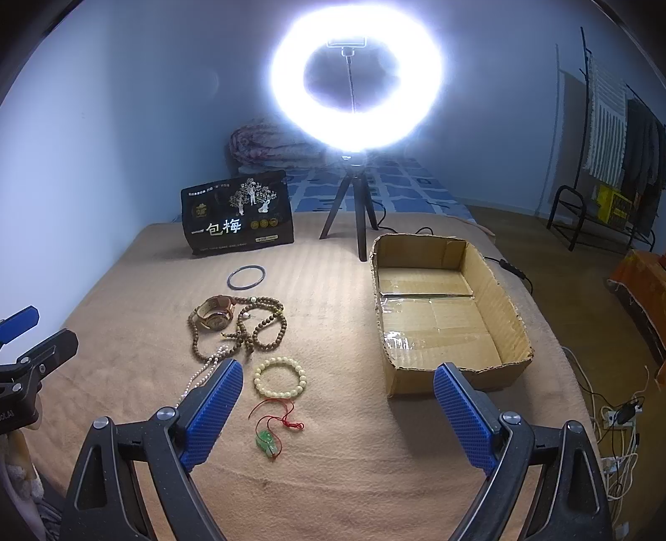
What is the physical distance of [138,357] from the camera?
0.952ft

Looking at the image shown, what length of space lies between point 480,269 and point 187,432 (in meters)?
0.403

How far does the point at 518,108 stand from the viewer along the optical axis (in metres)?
1.183

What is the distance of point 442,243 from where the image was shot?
0.416 meters

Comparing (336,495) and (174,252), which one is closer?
(336,495)

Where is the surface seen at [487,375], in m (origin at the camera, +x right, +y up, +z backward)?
(0.152, -0.100, -0.203)

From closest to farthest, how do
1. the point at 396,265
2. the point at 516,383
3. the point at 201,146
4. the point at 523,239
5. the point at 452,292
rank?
1. the point at 516,383
2. the point at 452,292
3. the point at 396,265
4. the point at 201,146
5. the point at 523,239

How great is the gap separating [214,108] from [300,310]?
1.131 m

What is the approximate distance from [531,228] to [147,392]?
2.092m

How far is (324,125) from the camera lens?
0.403 meters

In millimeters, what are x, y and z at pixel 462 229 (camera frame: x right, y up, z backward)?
(332, 110, -598)

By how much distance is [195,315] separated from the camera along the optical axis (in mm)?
366

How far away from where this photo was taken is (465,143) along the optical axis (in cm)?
142.2

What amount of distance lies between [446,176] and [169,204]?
1.643 m

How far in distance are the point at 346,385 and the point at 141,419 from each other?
0.873 feet

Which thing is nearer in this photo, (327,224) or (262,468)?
(262,468)

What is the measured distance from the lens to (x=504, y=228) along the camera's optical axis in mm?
1398

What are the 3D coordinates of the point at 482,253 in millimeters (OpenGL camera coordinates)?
(331, 42, -501)

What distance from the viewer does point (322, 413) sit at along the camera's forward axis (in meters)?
0.239

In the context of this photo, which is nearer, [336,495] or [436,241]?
[336,495]

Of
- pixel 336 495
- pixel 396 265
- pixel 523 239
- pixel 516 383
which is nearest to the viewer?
pixel 336 495

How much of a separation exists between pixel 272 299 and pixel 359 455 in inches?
10.17

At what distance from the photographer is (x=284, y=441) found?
0.212 m
